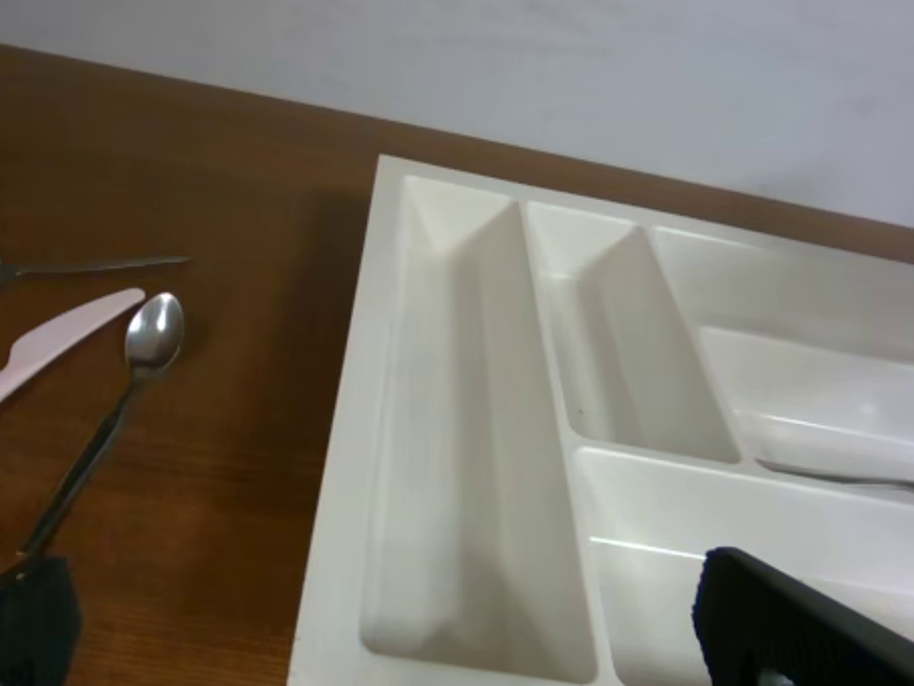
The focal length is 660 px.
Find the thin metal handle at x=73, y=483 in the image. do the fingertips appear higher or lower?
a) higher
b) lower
b

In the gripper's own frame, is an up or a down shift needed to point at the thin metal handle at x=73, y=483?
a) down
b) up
a

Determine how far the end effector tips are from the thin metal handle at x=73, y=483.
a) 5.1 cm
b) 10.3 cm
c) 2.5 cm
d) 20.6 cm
d

